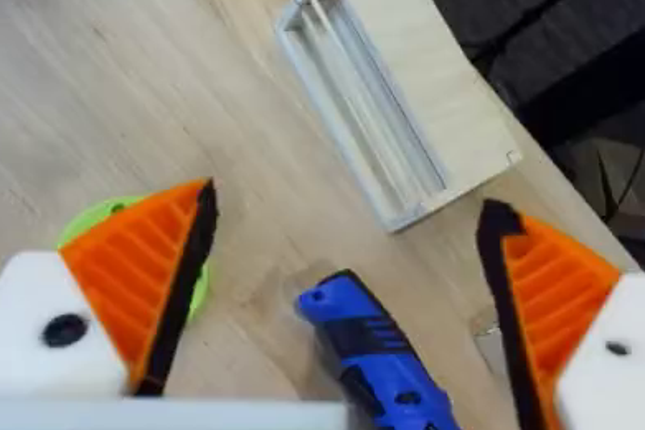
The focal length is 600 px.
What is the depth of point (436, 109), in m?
0.442
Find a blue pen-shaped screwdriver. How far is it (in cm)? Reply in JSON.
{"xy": [388, 379], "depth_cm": 36.8}
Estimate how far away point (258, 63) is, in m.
0.454
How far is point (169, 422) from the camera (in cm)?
9.1
